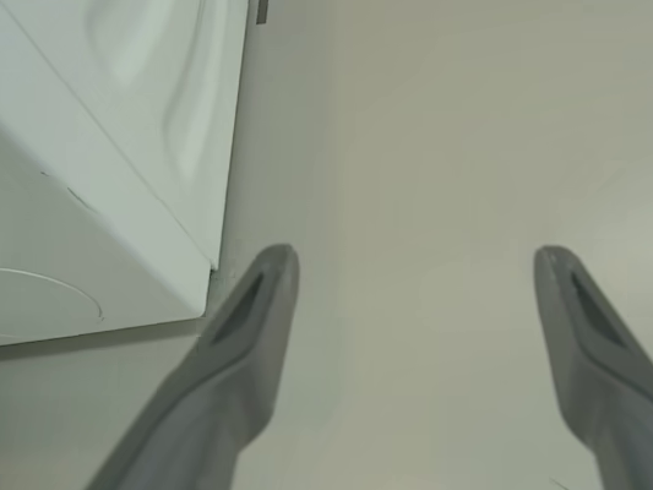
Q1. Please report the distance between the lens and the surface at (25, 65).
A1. It's about 30.9 cm away.

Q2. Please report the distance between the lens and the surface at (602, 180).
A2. It's about 48.5 cm away.

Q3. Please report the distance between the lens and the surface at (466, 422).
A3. It's about 40.3 cm away.

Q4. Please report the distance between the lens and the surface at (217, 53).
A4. It's about 60.2 cm away.

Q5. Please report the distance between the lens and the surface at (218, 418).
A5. It's about 7.9 cm away.

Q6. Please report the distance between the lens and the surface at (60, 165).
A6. It's about 32.6 cm away.

